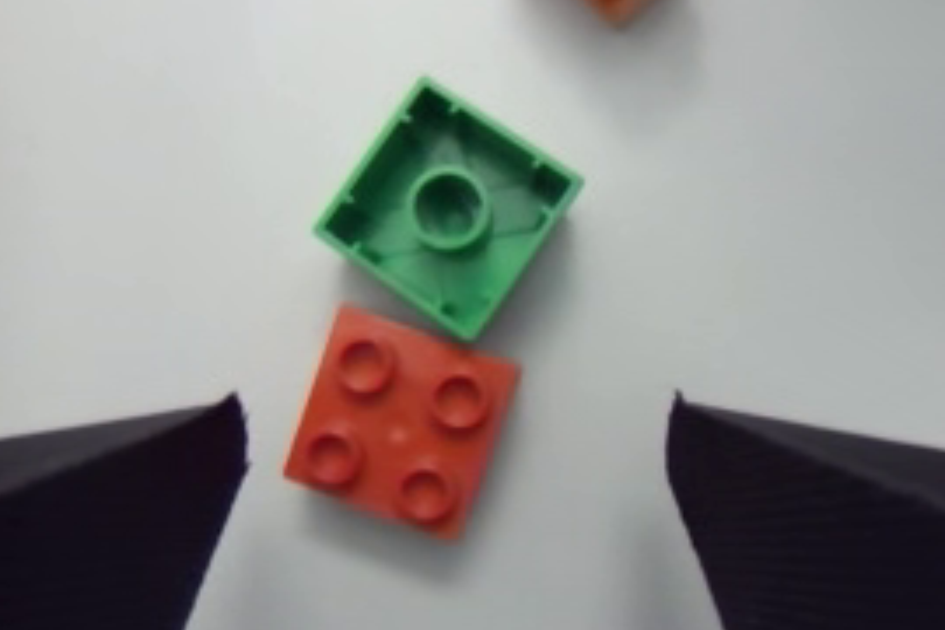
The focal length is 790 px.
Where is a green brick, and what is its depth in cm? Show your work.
Pixel: (442, 215)
Endpoints: (367, 152), (528, 264)
Span in pixels = √((528 − 367)² + (264 − 152)²) = 196 px
Physical span ≈ 3.2 cm
Distance from the camera = focal length × physical span / span in pixels = 790 × 3.2 / 196 = 12.9 cm
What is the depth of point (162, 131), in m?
0.155
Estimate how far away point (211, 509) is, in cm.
10.4
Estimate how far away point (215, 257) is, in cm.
15.0
